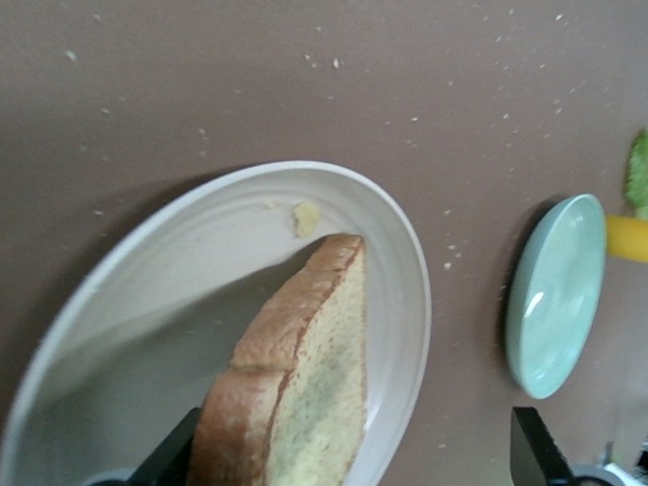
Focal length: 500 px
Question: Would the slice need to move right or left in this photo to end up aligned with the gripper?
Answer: right

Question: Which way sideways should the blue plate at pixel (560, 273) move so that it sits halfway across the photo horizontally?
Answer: left

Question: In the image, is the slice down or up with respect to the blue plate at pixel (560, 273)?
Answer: down

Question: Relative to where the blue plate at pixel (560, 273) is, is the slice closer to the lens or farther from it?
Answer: closer

